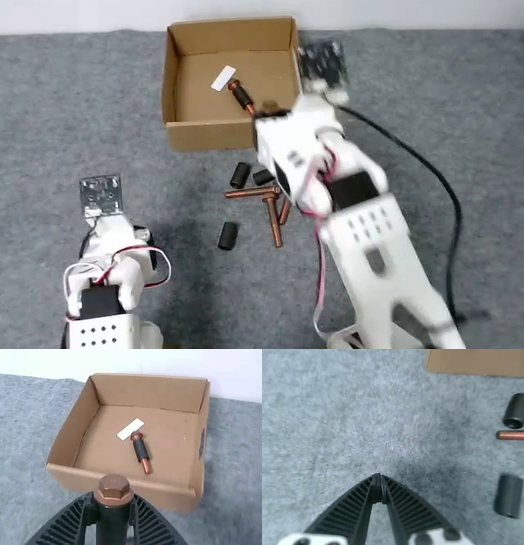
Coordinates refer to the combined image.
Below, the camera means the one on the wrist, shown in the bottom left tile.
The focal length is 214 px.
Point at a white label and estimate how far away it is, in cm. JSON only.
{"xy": [129, 428], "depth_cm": 36.6}
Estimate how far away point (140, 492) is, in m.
0.26
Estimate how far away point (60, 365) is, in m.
0.44
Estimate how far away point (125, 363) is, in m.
0.39
